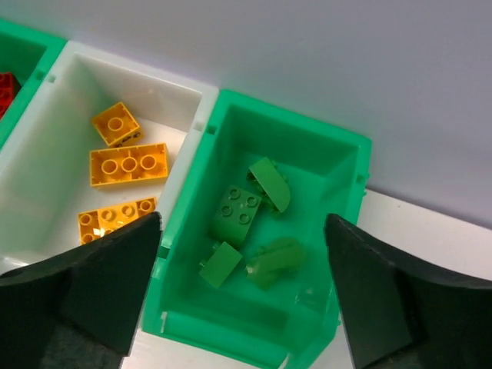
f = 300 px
**Along the horizontal axis of the image, is the green lego at (240, 204) left or right of the white bin at (44, 188)?**
Right

**In image coordinates, must the white bin at (44, 188) move up or down to reach the yellow lego at (117, 126)?**
Up

**Holding the camera still, in which sideways direction must the yellow lego at (117, 126) be moved to be centred in the image?**
Right

**In the wrist camera image, which vertical direction is the yellow lego at (117, 126) from the green lego at (240, 204)? Reply with down or up.**
Up

